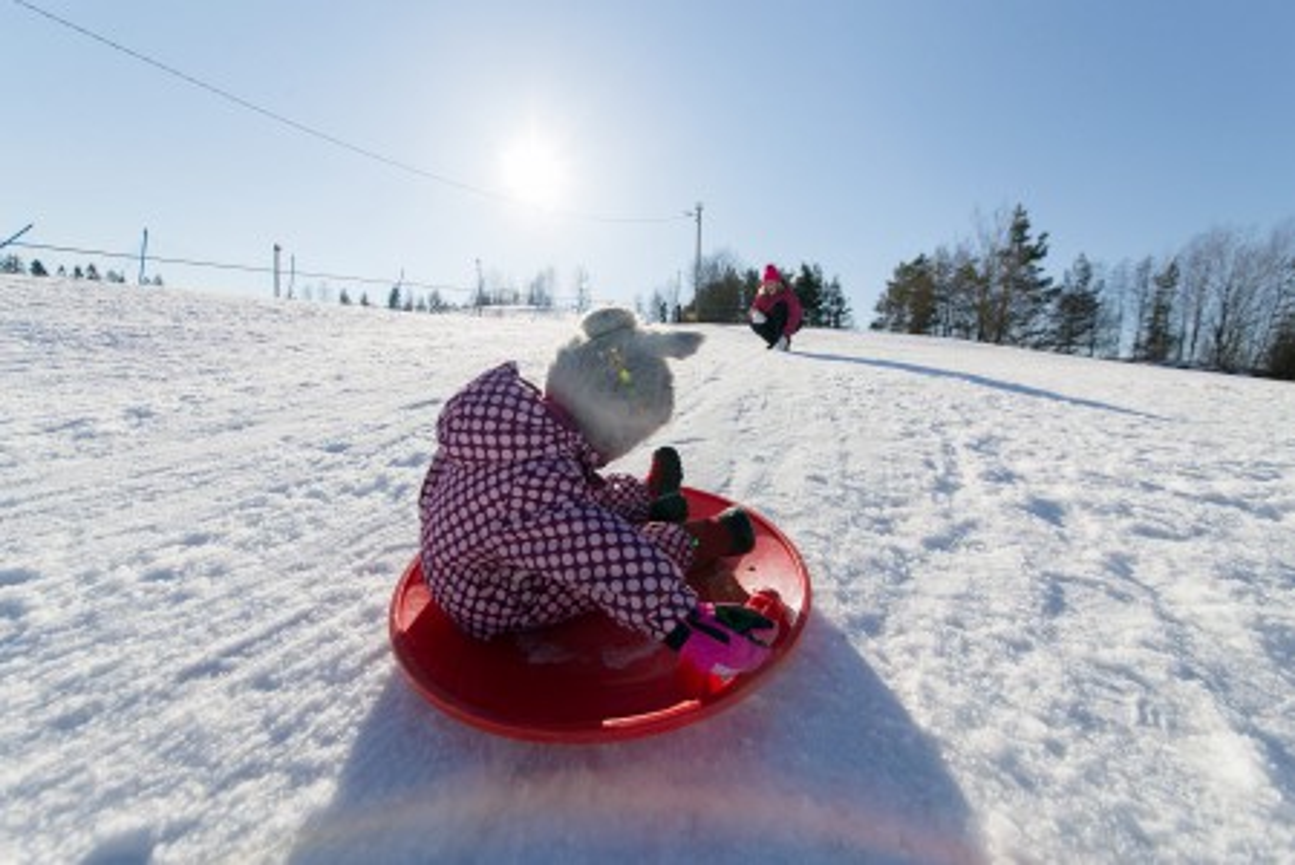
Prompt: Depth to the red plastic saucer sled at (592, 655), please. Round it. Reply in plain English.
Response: Close to 1.3 m.

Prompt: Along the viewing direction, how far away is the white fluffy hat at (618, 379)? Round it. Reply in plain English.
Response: It's roughly 1.3 m from the lens.

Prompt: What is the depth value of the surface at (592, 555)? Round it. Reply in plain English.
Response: The surface at (592, 555) sits about 1.1 m away.

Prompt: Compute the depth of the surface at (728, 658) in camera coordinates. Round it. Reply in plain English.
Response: It's roughly 1.1 m from the lens.

